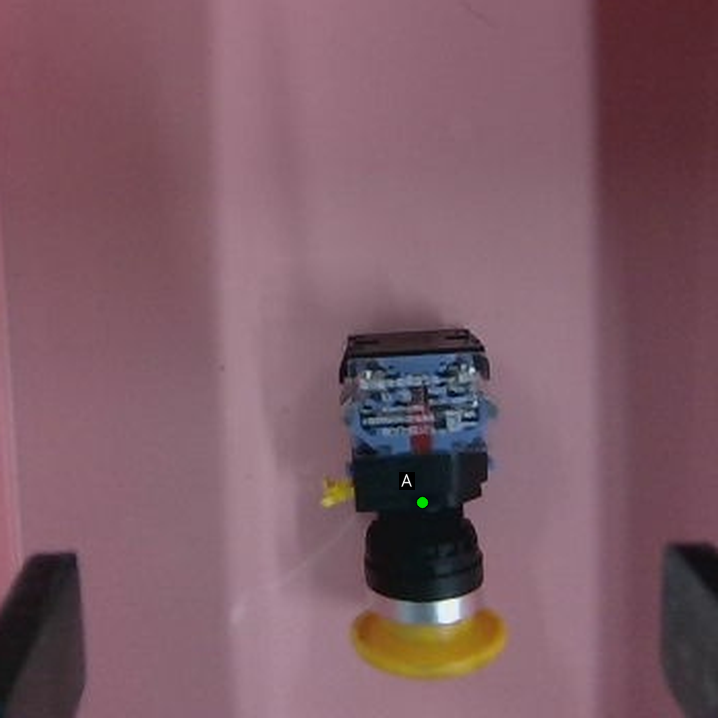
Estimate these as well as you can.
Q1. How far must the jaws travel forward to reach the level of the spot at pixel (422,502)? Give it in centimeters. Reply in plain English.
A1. In the gripper's forward direction, the gap from the tips to the spot at pixel (422,502) measures 5.4 centimeters.

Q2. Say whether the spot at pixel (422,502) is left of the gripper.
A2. no

